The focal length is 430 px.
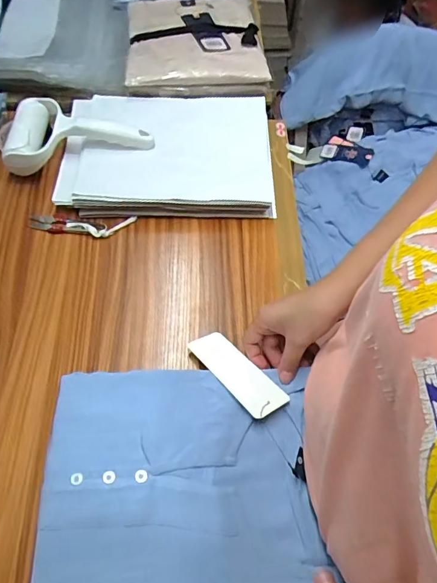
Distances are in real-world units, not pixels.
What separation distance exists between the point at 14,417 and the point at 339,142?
38.10 inches

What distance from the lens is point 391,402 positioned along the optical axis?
22.7cm

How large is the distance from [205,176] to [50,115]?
0.783ft

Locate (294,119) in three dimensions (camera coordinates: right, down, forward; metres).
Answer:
(0.183, -0.409, 1.049)

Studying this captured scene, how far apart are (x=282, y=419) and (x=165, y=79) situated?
20.01 inches

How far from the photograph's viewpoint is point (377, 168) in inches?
41.20

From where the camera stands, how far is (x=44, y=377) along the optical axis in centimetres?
46.8

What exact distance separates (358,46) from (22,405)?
3.418 ft

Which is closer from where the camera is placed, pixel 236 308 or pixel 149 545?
pixel 149 545

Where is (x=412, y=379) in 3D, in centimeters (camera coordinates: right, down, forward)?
(9.3, 4.2, 20.4)

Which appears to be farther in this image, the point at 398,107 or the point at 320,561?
the point at 398,107

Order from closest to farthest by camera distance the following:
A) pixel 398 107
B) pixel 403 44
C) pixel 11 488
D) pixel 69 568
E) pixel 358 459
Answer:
pixel 358 459 < pixel 69 568 < pixel 11 488 < pixel 403 44 < pixel 398 107

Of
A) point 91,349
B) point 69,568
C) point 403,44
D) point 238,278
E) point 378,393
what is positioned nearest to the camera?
point 378,393

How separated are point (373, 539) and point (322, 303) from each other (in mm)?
201

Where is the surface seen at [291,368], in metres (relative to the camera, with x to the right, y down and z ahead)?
(0.075, 0.079, 0.442)

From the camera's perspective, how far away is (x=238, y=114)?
25.86 inches

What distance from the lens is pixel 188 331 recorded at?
50.3cm

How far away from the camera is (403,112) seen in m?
1.12

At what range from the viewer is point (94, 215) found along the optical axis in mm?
573

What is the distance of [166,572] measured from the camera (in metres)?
0.35

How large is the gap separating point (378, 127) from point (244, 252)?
78.9 centimetres

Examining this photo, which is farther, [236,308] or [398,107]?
[398,107]

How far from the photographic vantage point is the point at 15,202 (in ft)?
1.91
